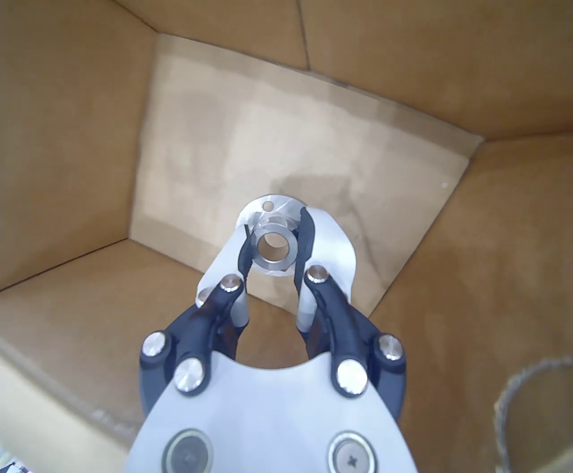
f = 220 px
Input: Which sits in front relative to the camera, the spot at pixel column 226, row 142 or the spot at pixel column 298, row 73? Answer in JSON.
Output: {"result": "spot at pixel column 298, row 73"}
Input: Is the distance from the camera to the spot at pixel column 493, row 349 smaller than the distance from the camera to the spot at pixel column 283, row 299? Answer in JSON.
Output: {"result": true}
Input: Is the spot at pixel column 241, row 451 nearer the camera than the spot at pixel column 123, row 101, or is it the reverse? Answer in JSON.
Output: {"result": "spot at pixel column 241, row 451"}
Input: camera to the spot at pixel column 119, row 364 distance pls
Give it in cm. Answer in JSON.
Output: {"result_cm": 14.1}
Input: what is distance between the spot at pixel column 298, row 73 and the spot at pixel column 123, row 101
Give it in cm. Answer in JSON.
Output: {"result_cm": 15.3}
